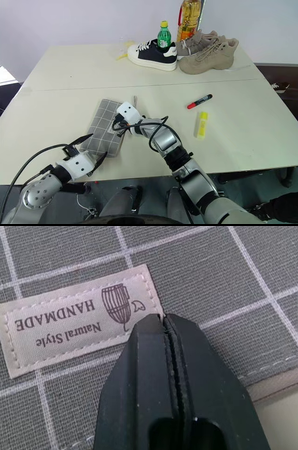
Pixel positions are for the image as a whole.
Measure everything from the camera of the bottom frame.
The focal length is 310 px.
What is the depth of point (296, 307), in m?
0.10
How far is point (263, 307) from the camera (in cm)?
9.9
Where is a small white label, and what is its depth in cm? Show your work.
Location: (77, 319)
Edges: (0, 342), (157, 295)
Size in pixels = sqrt((157 - 0)^2 + (342 - 295)^2) = 164 px
True size ≈ 5.5 cm
Depth = focal length * true size / size in pixels = 310 * 5.5 / 164 = 10.4 cm
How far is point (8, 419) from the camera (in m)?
0.09
